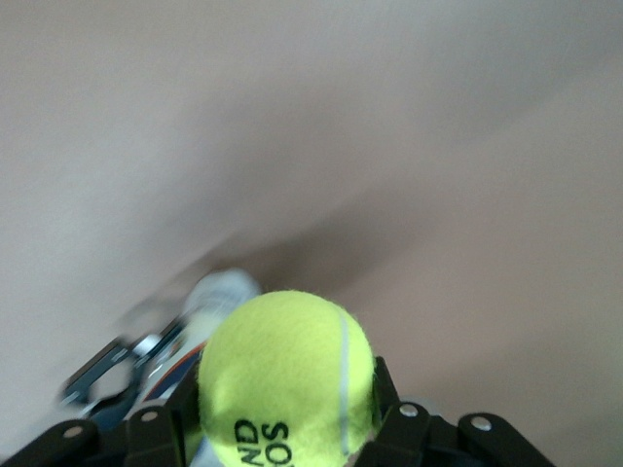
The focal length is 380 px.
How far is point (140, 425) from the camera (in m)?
0.11
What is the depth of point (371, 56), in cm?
30.7
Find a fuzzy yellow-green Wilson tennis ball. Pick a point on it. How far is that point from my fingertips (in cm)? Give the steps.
Where the fingertips would meet: at (288, 372), depth ≈ 16.4 cm
Fuzzy yellow-green Wilson tennis ball: at (286, 367), depth ≈ 12.0 cm
Ahead = object depth − fingertip depth = 12.0 − 16.4 = -4.4 cm
Right of the fingertips ≈ 0.2 cm
Down from the fingertips ≈ -1.7 cm
Total distance = √(ahead² + right² + down²) = √((-4.4)² + 0.2² + (-1.7)²) = 4.7 cm
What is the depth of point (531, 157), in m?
0.34
